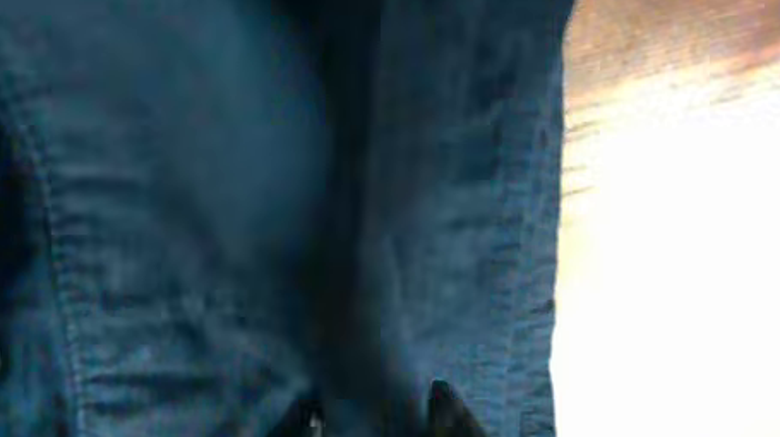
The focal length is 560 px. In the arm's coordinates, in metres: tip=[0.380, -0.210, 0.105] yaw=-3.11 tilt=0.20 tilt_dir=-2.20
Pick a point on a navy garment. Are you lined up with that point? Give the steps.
Navy garment: at (100, 108)
Spot straight below the gripper: (342, 215)
Offset right in the picture: about -0.079 m
Offset up in the picture: about 0.040 m
Picture right, in the arm's axes = (cos(yaw), sin(yaw)) = (cos(-3.11), sin(-3.11)) = (-1.000, -0.032)
Picture up, in the arm's axes = (-sin(yaw), cos(yaw)) = (0.032, -1.000)
Move = offset right * picture right + offset up * picture up = -0.079 * (-1.000, -0.032) + 0.040 * (0.032, -1.000) = (0.080, -0.037) m
Goal = tip + move = (0.380, -0.210) + (0.080, -0.037) = (0.460, -0.247) m
Distance to move = sqrt(0.080^2 + (-0.037)^2) = 0.088 m
Lined up (within 0.02 m)? 0.088 >= 0.02, so no
